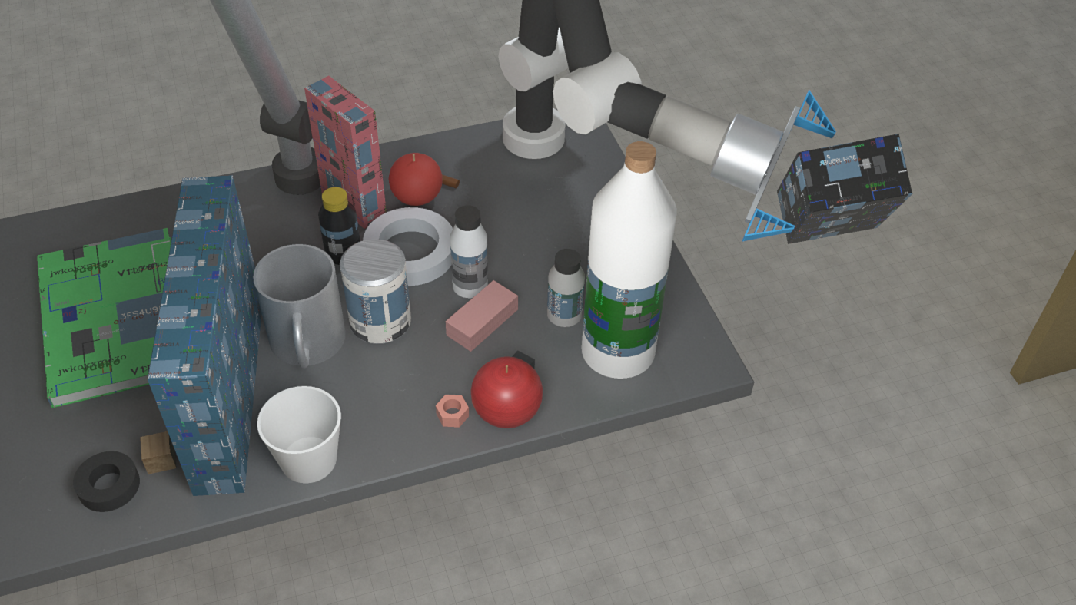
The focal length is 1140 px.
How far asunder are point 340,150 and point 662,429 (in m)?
0.95

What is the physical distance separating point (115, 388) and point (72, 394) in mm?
46

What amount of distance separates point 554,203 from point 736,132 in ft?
1.25

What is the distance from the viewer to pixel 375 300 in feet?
4.24

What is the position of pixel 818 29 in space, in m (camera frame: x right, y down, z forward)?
(0.727, -0.709, 2.954)

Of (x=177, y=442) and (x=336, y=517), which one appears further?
(x=336, y=517)

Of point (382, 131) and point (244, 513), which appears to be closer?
point (244, 513)

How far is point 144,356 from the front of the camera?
1313mm

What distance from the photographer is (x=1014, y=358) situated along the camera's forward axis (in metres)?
2.24

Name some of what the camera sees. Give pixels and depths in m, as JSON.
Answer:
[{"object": "book", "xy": [101, 315], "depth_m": 1.353}, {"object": "box", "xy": [347, 147], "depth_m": 1.390}]

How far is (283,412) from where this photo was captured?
1225 mm

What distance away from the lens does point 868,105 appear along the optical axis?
2.75 meters

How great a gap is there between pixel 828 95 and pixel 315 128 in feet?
5.55

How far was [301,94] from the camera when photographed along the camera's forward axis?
273.8 cm

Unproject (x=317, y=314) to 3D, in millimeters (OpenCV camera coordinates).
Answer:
(-248, 13, 1275)

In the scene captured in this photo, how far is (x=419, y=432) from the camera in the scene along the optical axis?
1273 millimetres

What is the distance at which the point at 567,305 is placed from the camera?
135.0cm
